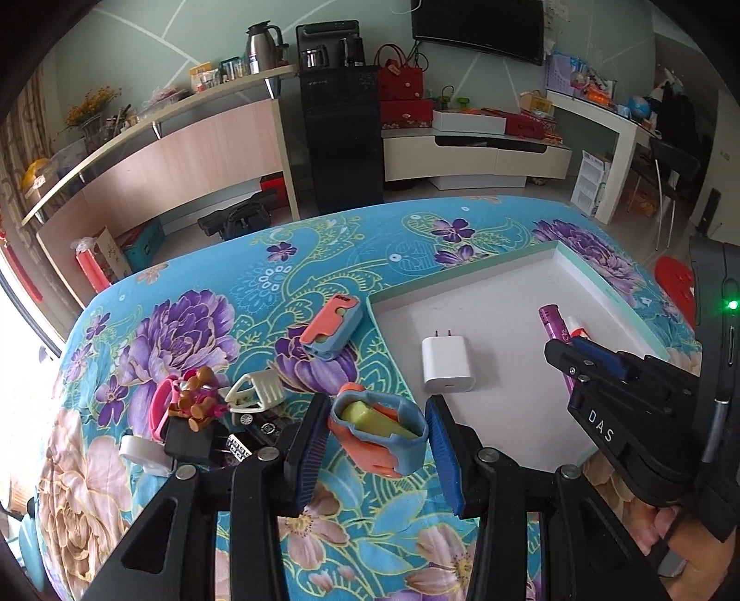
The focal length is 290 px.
Say the depth of the white tray @ (504,278). Give it in metres. No need to be exact. Answer in JSON.
Answer:
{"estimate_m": 0.32}
Say the depth of the charger @ (447,363). Give it in metres. No need to be exact. Answer in JSON.
Answer:
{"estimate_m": 0.22}
Say the depth of the spot at (153,457). Give it in metres. No need to be exact. Answer in JSON.
Answer:
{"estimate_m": 0.17}
Say the depth of the lighter @ (552,323). Give it in metres. No need to be exact. Answer in JSON.
Answer:
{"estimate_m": 0.18}
Say the depth of the spot at (384,258). Give it in metres. No need to be exact. Answer in JSON.
Answer:
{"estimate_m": 0.36}
Say the depth of the spot at (346,558). Give it in metres. No need to be exact. Answer in JSON.
Answer:
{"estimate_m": 0.15}
Depth order question: does the spot at (373,529) come after the spot at (255,187) going away from the camera? Answer in JSON.
Answer:
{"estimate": false}
Give the depth of the spot at (275,267) relative to the camera. Give it in metres. No need to be exact. Answer in JSON.
Answer:
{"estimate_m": 0.35}
